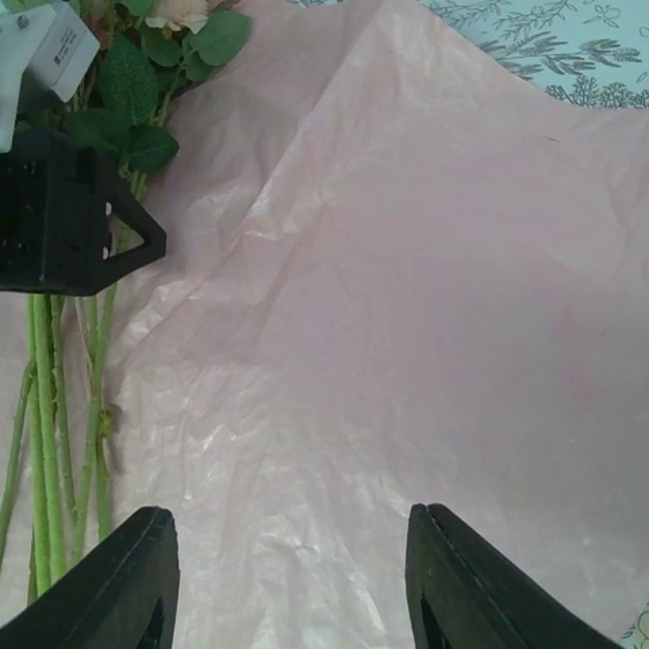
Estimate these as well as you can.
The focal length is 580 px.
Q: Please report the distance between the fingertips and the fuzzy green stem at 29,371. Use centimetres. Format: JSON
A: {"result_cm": 29.2}
